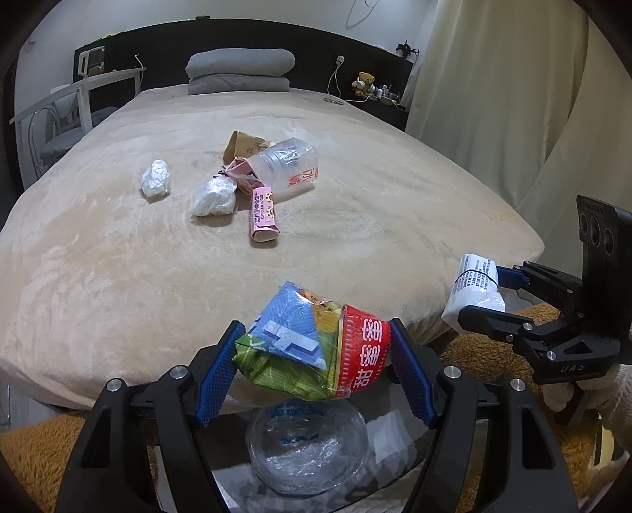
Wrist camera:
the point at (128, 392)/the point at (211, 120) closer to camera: The point at (128, 392)
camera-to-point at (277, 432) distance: 49.0cm
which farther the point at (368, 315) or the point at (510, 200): The point at (510, 200)
